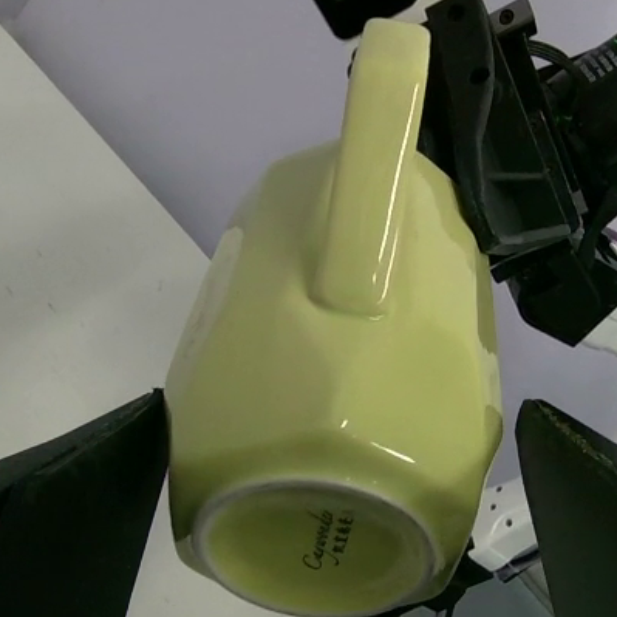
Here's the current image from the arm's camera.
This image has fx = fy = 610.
Input: What's the distance between the gripper's fingertips and the yellow-green mug? Use millimetres.
Output: 44
